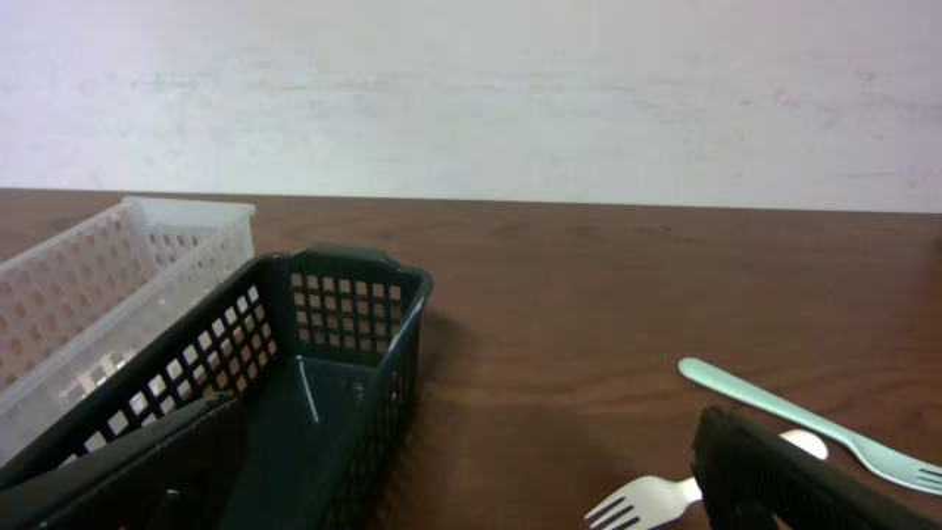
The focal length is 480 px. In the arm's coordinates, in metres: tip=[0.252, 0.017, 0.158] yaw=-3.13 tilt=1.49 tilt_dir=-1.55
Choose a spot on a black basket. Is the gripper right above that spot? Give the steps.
Black basket: pixel (296, 339)
Where the gripper would land: below the image
Error right in the image ≈ -0.134 m
Error up in the image ≈ 0.209 m
Image right, in the arm's axes = (cos(yaw), sin(yaw)) = (cos(-3.13), sin(-3.13)) = (-1.000, -0.012)
Image up, in the arm's axes = (-sin(yaw), cos(yaw)) = (0.012, -1.000)
Move = error right × image right + error up × image up = -0.134 × (-1.000, -0.012) + 0.209 × (0.012, -1.000) = (0.137, -0.207) m
Target = tip + move = (0.252, 0.017) + (0.137, -0.207) = (0.389, -0.190) m
Distance to move = √(0.137² + (-0.207)²) = 0.248 m
Lined up (within 0.02 m)? 0.248 ≥ 0.02, so no
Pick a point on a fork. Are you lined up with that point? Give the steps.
Fork: pixel (652, 499)
Where the gripper would land: below the image
Error right in the image ≈ 0.093 m
Error up in the image ≈ 0.102 m
Image right, in the arm's axes = (cos(yaw), sin(yaw)) = (cos(-3.13), sin(-3.13)) = (-1.000, -0.012)
Image up, in the arm's axes = (-sin(yaw), cos(yaw)) = (0.012, -1.000)
Move = error right × image right + error up × image up = 0.093 × (-1.000, -0.012) + 0.102 × (0.012, -1.000) = (-0.092, -0.103) m
Target = tip + move = (0.252, 0.017) + (-0.092, -0.103) = (0.160, -0.086) m
Distance to move = √((-0.092)² + (-0.103)²) = 0.138 m
Lined up (within 0.02 m)? 0.138 ≥ 0.02, so no
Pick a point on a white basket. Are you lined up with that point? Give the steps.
White basket: pixel (99, 287)
Where the gripper would land: below the image
Error right in the image ≈ -0.299 m
Error up in the image ≈ 0.247 m
Image right, in the arm's axes = (cos(yaw), sin(yaw)) = (cos(-3.13), sin(-3.13)) = (-1.000, -0.012)
Image up, in the arm's axes = (-sin(yaw), cos(yaw)) = (0.012, -1.000)
Move = error right × image right + error up × image up = -0.299 × (-1.000, -0.012) + 0.247 × (0.012, -1.000) = (0.302, -0.243) m
Target = tip + move = (0.252, 0.017) + (0.302, -0.243) = (0.554, -0.226) m
Distance to move = √(0.302² + (-0.243)²) = 0.388 m
Lined up (within 0.02 m)? 0.388 ≥ 0.02, so no
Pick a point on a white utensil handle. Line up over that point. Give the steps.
White utensil handle: pixel (701, 373)
Where the gripper would land: below the image
Error right in the image ≈ 0.158 m
Error up in the image ≈ 0.198 m
Image right, in the arm's axes = (cos(yaw), sin(yaw)) = (cos(-3.13), sin(-3.13)) = (-1.000, -0.012)
Image up, in the arm's axes = (-sin(yaw), cos(yaw)) = (0.012, -1.000)
Move = error right × image right + error up × image up = 0.158 × (-1.000, -0.012) + 0.198 × (0.012, -1.000) = (-0.156, -0.200) m
Target = tip + move = (0.252, 0.017) + (-0.156, -0.200) = (0.096, -0.183) m
Distance to move = √((-0.156)² + (-0.200)²) = 0.254 m
Lined up to begin with (within 0.02 m)? 0.254 ≥ 0.02, so no
